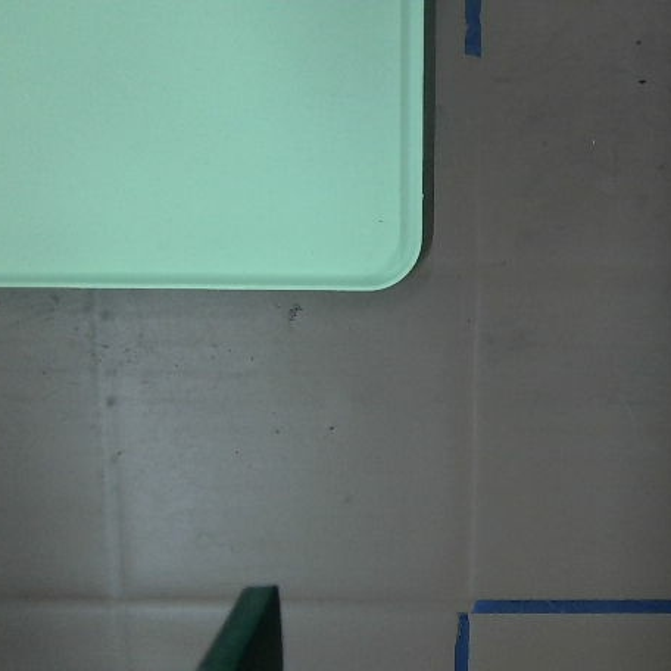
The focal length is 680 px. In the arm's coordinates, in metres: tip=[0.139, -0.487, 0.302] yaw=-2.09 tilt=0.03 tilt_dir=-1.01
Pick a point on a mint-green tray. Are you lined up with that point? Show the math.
Mint-green tray: pixel (155, 143)
Spot straight below the gripper: (449, 408)
Gap right in the picture ≈ -0.182 m
Gap up in the picture ≈ 0.177 m
Picture right, in the arm's axes = (cos(yaw), sin(yaw)) = (cos(-2.09), sin(-2.09)) = (-0.496, -0.868)
Picture up, in the arm's axes = (-sin(yaw), cos(yaw)) = (0.868, -0.496)
Move = gap right × picture right + gap up × picture up = -0.182 × (-0.496, -0.868) + 0.177 × (0.868, -0.496) = (0.244, 0.070) m
Target = tip + move = (0.139, -0.487) + (0.244, 0.070) = (0.383, -0.417) m
Length of the move = √(0.244² + 0.070²) = 0.254 m
Lined up (within 0.02 m)? 0.254 ≥ 0.02, so no
